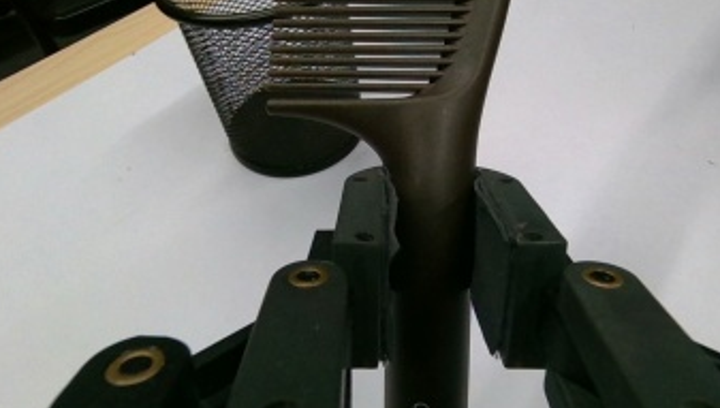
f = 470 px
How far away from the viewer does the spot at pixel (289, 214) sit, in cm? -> 25.0 cm.
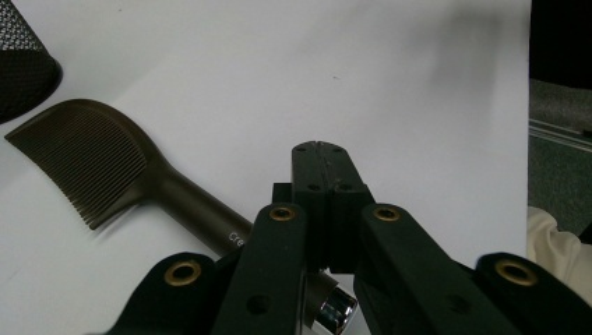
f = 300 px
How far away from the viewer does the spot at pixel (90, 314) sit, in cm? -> 12.2 cm.
